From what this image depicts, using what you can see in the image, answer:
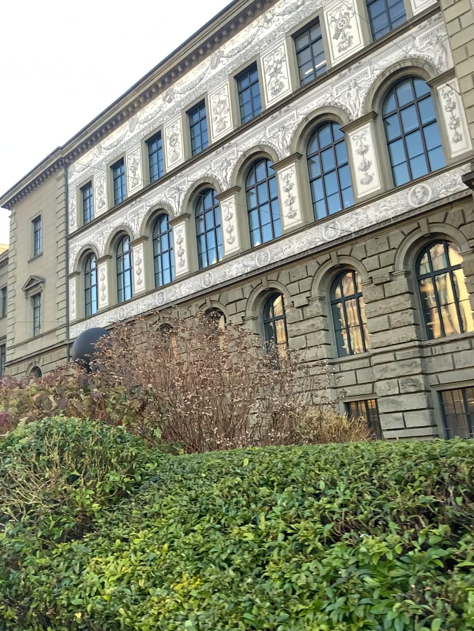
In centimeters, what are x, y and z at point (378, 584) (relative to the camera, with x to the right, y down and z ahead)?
(61, 120, 228)

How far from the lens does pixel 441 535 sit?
2438mm

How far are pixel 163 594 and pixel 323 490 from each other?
3.60 ft

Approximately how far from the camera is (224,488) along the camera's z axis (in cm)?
374

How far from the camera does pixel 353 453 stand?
374cm

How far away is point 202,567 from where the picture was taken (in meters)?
2.97

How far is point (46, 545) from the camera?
152 inches

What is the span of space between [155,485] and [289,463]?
114 centimetres

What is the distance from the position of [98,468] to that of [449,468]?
9.59ft

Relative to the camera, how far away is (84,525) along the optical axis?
400cm

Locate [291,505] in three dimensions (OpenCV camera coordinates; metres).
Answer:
(0.34, 1.19, 3.18)

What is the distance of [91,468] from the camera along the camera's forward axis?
179 inches

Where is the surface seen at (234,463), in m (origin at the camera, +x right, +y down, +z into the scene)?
(-0.01, 1.23, 4.16)

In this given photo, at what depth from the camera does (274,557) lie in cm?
272

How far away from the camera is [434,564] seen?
228 centimetres
